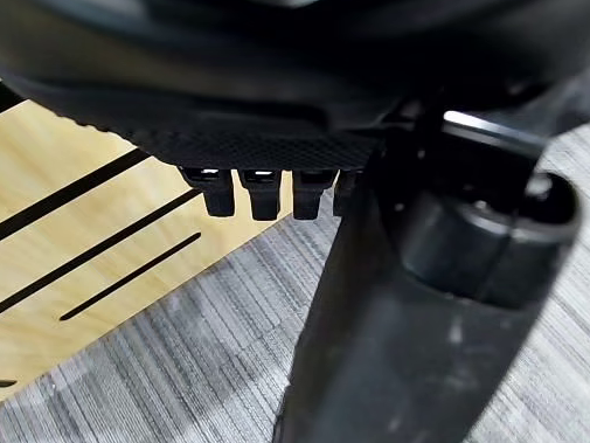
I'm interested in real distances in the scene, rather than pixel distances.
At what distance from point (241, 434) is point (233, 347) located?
132 millimetres

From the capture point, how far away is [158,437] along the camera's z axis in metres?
0.515

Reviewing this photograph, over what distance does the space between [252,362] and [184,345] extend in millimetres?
120

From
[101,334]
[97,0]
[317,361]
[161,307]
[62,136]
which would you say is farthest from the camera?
[161,307]

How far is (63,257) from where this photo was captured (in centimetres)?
32.1

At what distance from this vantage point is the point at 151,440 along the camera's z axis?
514mm

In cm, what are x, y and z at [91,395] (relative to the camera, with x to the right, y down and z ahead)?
(-32.6, 27.9, 53.9)

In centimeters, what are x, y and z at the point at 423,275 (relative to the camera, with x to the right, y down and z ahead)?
(2.0, 0.8, 5.4)

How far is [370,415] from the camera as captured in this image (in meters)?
0.066

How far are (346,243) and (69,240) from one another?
1.049 feet

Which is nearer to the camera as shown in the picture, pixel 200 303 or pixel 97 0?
pixel 97 0

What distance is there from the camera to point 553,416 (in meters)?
0.538

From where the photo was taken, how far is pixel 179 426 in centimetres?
52.2

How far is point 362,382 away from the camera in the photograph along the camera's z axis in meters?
0.064

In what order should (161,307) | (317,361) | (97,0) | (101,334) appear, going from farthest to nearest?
(161,307)
(101,334)
(317,361)
(97,0)

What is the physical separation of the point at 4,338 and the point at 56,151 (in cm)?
25.2

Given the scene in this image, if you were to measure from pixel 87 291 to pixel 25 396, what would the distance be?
12.67 inches

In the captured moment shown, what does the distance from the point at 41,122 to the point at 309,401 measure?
0.237 metres

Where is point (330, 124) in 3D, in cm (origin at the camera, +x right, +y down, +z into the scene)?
(0.6, -1.6, 6.2)

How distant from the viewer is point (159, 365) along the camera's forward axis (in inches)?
22.00

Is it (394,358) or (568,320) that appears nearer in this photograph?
(394,358)

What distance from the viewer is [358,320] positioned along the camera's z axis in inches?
2.44
